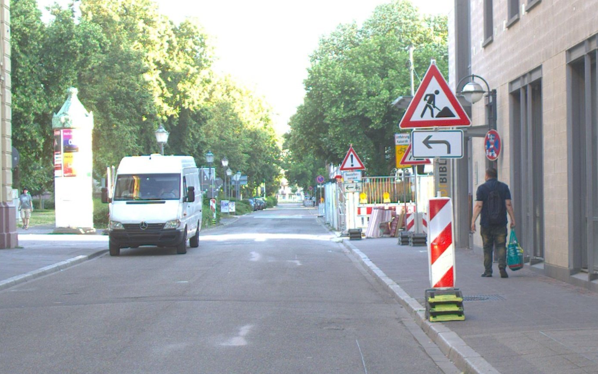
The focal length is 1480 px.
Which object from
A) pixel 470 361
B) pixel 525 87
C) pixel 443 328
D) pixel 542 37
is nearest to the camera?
pixel 470 361

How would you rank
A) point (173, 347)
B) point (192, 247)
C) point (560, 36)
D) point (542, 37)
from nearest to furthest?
point (173, 347), point (560, 36), point (542, 37), point (192, 247)

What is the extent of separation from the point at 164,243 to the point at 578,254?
1657cm

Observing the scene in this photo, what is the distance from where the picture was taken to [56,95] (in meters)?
74.5

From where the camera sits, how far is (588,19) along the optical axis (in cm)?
2112

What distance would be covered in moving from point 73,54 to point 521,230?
53497mm

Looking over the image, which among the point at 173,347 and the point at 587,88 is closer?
the point at 173,347

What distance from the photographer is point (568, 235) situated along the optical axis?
901 inches

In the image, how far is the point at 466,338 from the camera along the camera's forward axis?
15062 mm

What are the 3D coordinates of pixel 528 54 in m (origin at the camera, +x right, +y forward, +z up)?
(4.19, 27.17, 2.41)

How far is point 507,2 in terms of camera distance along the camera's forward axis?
2975cm

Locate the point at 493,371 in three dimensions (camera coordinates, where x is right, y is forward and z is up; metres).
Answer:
(1.60, 12.24, -1.51)

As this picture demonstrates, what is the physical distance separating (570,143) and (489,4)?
10.5 meters

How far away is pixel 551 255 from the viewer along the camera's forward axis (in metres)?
25.6

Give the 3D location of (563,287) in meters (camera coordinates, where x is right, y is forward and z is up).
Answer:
(3.79, 21.25, -1.43)

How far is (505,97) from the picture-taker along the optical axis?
2890cm

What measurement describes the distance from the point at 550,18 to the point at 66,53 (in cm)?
5298

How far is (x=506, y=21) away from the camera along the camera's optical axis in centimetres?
2977

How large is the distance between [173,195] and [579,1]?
17978mm

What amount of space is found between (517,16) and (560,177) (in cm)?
578

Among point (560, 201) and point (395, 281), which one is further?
point (395, 281)

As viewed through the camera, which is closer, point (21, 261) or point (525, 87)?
point (525, 87)

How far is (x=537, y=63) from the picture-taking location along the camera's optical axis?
26.0m
